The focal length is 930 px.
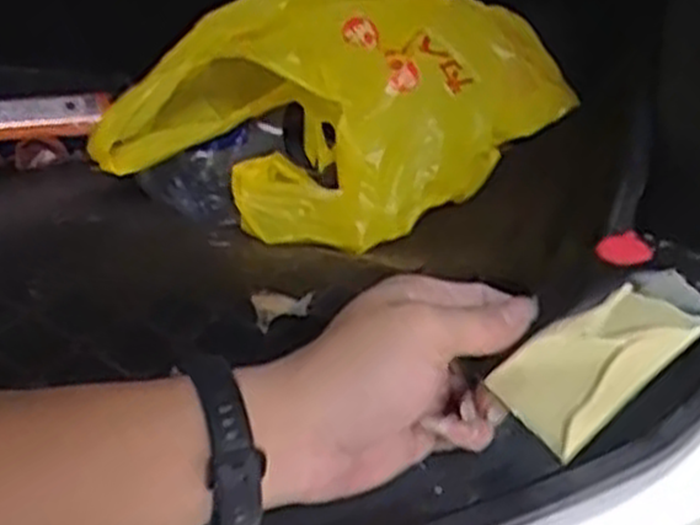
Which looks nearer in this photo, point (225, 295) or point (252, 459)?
point (252, 459)

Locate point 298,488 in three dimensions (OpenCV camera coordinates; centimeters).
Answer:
(-2.0, 8.8, 36.6)

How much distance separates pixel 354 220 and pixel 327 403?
0.291 m

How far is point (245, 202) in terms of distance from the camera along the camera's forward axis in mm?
620

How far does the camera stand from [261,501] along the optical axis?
0.347 meters

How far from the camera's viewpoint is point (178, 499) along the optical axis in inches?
13.18

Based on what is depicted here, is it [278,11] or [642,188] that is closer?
[642,188]

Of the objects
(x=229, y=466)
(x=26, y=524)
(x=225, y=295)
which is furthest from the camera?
(x=225, y=295)

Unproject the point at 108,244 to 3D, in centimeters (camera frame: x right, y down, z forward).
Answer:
(-15.7, -1.2, 60.7)

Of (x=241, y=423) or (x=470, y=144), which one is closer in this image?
(x=241, y=423)

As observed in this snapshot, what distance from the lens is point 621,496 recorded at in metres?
0.442

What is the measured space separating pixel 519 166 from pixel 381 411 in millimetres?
429

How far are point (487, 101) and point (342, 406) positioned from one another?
41.5 cm

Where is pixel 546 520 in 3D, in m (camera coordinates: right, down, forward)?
(0.088, 0.115, 0.417)

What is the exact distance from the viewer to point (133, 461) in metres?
0.322

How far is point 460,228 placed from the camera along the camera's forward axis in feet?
2.356

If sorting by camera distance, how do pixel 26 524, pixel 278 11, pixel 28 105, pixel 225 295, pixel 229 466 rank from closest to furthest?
pixel 26 524, pixel 229 466, pixel 225 295, pixel 278 11, pixel 28 105

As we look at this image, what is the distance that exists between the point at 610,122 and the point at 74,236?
1.360ft

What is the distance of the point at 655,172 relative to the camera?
0.574 meters

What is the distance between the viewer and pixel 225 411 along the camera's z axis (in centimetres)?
34.5

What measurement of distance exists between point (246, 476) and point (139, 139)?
351mm

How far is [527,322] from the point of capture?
0.403 meters

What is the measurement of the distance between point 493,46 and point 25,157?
0.586 m
